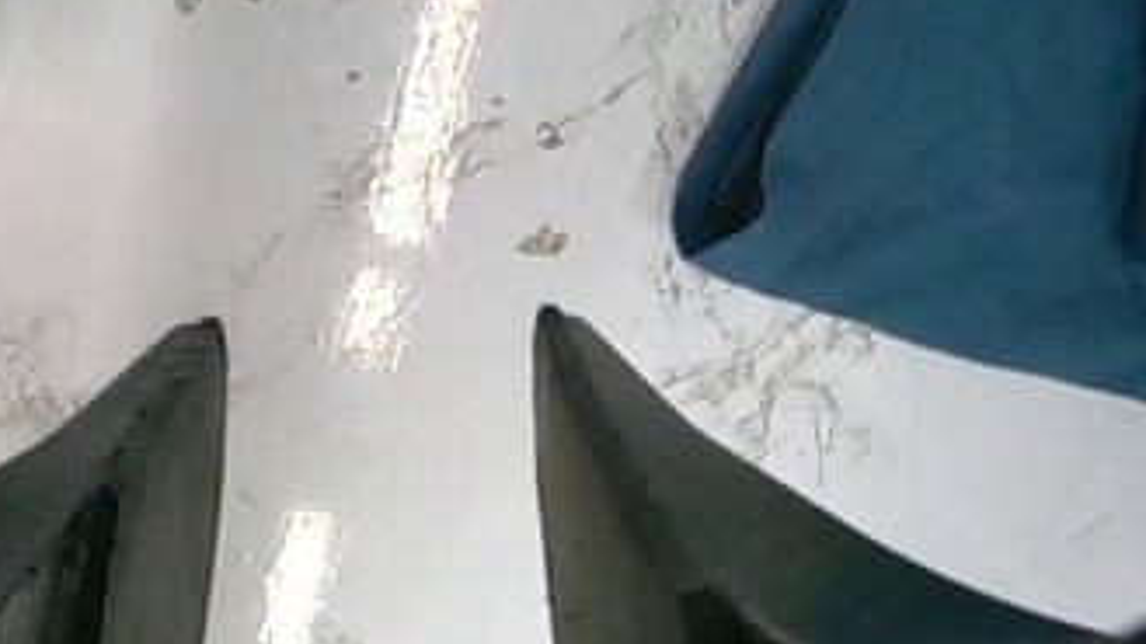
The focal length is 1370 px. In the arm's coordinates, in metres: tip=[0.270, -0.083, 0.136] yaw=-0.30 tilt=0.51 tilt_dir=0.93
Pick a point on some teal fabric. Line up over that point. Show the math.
Teal fabric: pixel (1109, 92)
Going straight down, the gripper lands at: (257, 28)
Offset right in the picture ≈ 0.189 m
Offset up in the picture ≈ -0.024 m
Picture right, in the arm's axes = (cos(yaw), sin(yaw)) = (cos(-0.30), sin(-0.30)) = (0.955, -0.296)
Picture up, in the arm's axes = (-sin(yaw), cos(yaw)) = (0.296, 0.955)
Move = offset right * picture right + offset up * picture up = 0.189 * (0.955, -0.296) + (-0.024) * (0.296, 0.955) = (0.173, -0.079) m
New position = tip + move = (0.270, -0.083) + (0.173, -0.079) = (0.443, -0.162) m
Distance to move = sqrt(0.173^2 + (-0.079)^2) = 0.190 m
Lined up before the move (within 0.02 m)? 0.190 >= 0.02, so no
